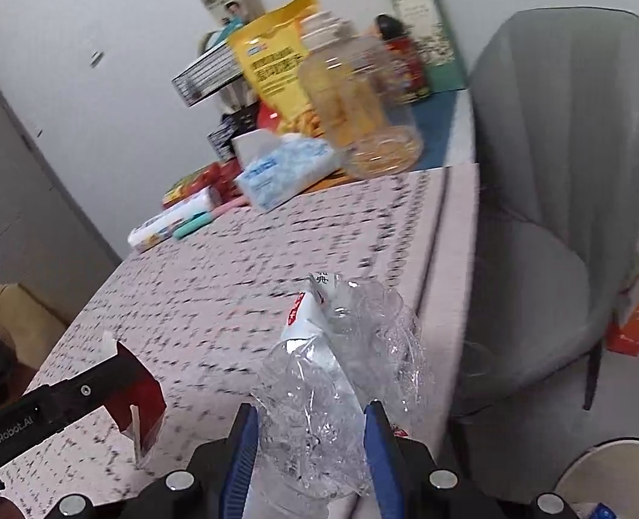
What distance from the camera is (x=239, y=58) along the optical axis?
0.604 meters

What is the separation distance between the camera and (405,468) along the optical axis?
75 millimetres

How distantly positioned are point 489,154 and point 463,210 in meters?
0.481

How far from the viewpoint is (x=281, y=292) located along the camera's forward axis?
1.158ft

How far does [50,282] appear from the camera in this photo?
1.518 metres

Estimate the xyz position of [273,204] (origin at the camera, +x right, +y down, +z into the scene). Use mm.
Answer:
(-65, -78, 518)

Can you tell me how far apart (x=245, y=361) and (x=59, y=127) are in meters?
1.691

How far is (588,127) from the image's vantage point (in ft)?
1.478

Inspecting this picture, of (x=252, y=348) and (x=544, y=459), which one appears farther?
(x=544, y=459)

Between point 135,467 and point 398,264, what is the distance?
0.942 feet

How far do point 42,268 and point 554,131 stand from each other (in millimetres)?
2066

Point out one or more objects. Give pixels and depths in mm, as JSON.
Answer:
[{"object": "crushed bottle", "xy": [327, 386], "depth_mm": 115}, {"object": "tablecloth", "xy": [219, 278], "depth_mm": 436}]

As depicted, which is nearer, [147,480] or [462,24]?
[147,480]

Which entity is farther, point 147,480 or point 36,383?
point 36,383

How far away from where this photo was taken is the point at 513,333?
534mm

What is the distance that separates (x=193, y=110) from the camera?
3.527 ft

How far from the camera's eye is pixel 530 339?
511 millimetres

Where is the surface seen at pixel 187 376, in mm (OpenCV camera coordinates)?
(-122, 105, 311)
